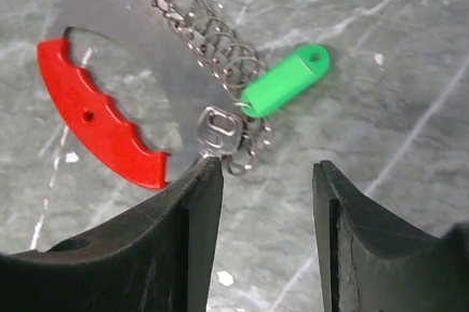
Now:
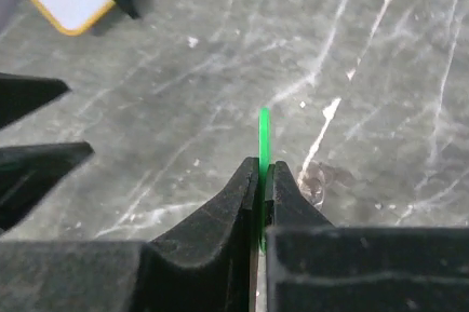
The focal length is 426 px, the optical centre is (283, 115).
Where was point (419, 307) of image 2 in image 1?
on the gripper
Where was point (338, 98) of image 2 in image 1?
out of view
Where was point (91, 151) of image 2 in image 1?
out of view
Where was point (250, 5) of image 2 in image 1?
out of view
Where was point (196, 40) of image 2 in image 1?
out of view
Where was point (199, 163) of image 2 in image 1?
out of view
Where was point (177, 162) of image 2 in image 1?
out of view
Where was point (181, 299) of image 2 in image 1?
on the gripper
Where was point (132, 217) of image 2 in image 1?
out of view
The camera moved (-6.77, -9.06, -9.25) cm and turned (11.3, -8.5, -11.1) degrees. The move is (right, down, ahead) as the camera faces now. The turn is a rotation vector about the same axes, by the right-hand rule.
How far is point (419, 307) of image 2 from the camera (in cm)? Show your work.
Same point in image 1: it moves with the camera, so can't triangulate
Depth ≈ 3.3 cm
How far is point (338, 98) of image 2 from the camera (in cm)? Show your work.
Same point in image 1: out of view, so can't triangulate
Depth ≈ 37.2 cm
